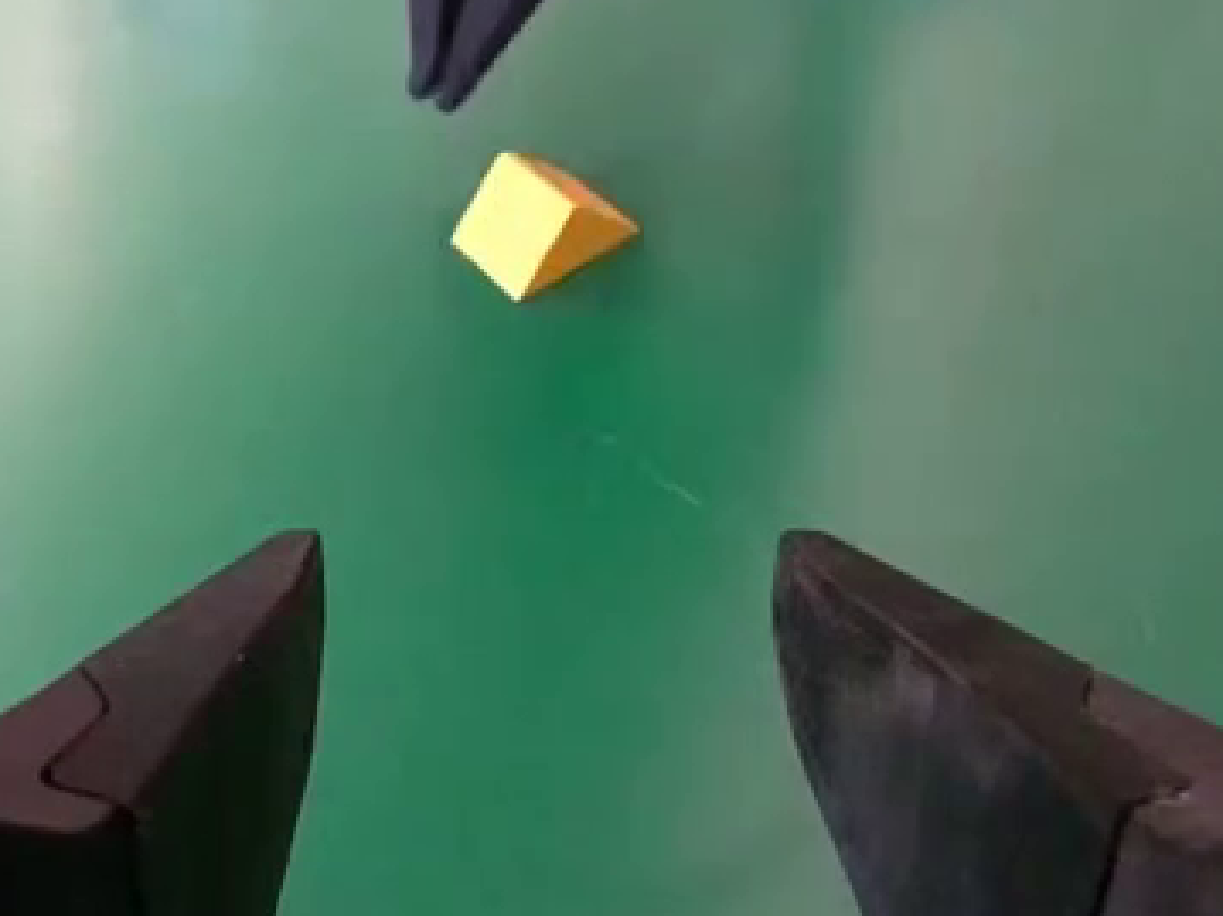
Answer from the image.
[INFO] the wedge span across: 3.3 cm.
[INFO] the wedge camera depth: 26.9 cm.
